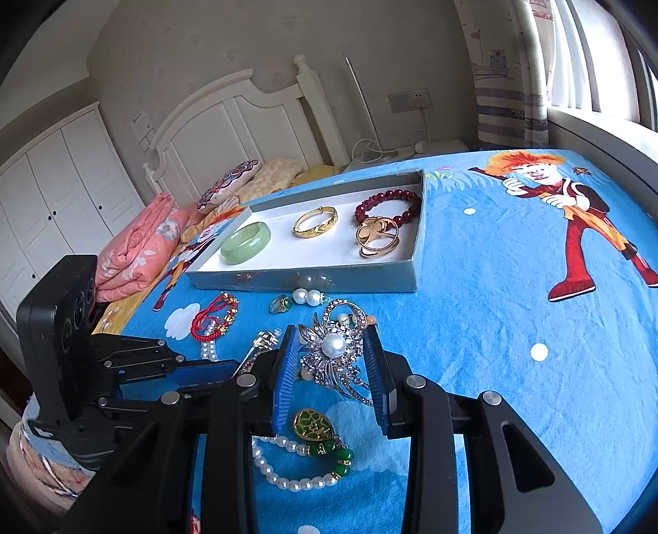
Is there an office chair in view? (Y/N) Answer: N
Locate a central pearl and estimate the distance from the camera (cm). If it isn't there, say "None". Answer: [333, 344], 11.1 centimeters
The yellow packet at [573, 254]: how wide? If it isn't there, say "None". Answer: None
